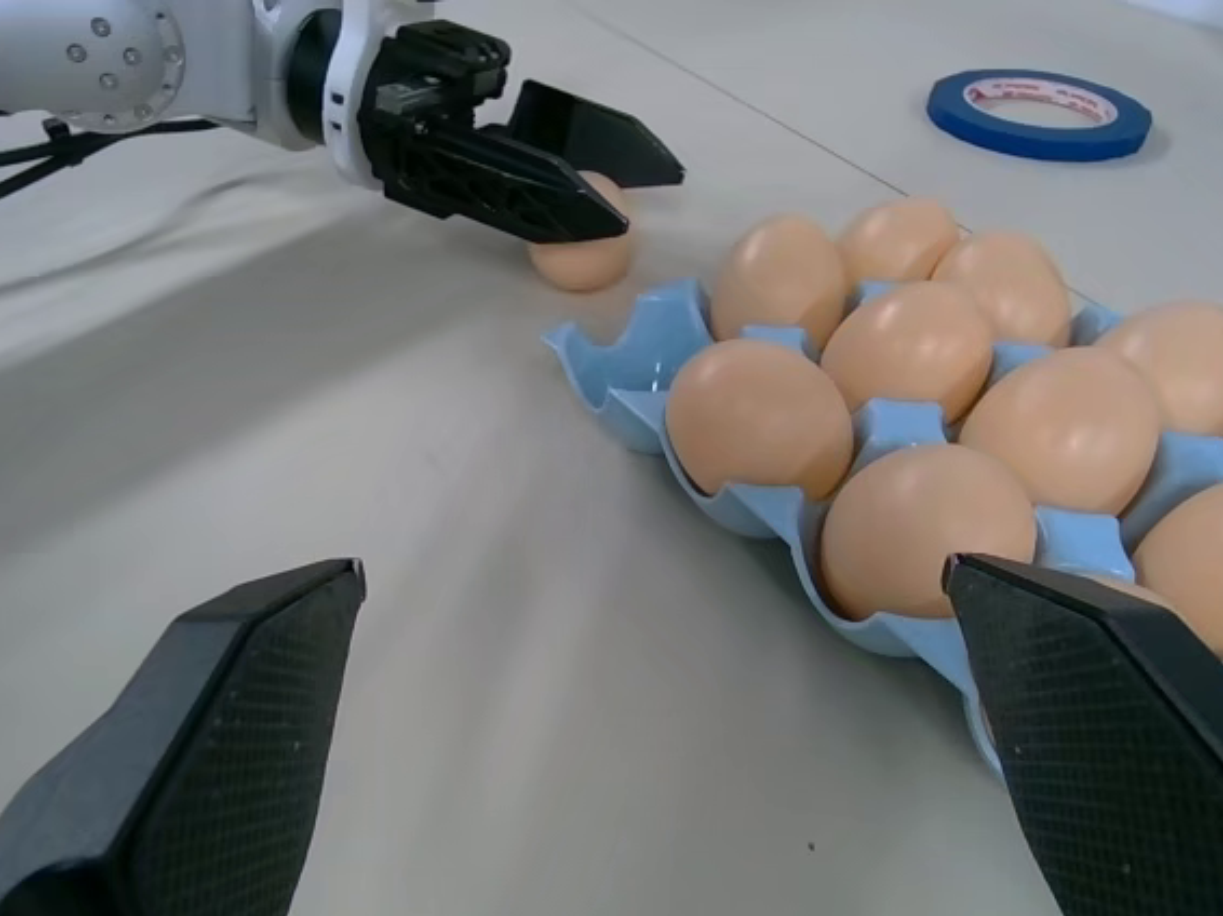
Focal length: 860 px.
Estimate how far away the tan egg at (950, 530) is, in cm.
17.3
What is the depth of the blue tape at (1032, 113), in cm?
42.4
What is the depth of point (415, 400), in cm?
27.4
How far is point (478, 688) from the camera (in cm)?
19.4
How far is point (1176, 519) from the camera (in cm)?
18.4
